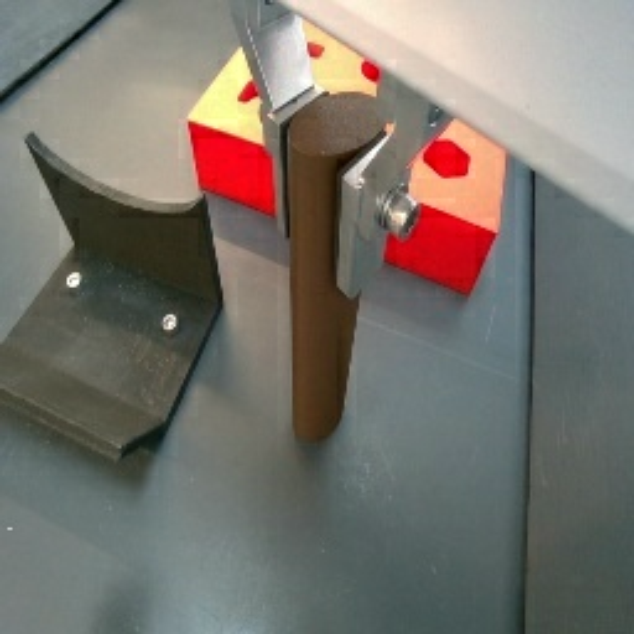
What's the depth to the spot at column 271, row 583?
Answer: 19.8cm.
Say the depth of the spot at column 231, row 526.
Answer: 20.9cm.
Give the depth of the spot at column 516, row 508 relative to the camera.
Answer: 21.8cm.
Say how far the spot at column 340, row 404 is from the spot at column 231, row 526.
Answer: 7.8cm.
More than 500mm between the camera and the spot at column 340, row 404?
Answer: No.
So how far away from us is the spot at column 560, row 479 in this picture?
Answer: 20.5cm.
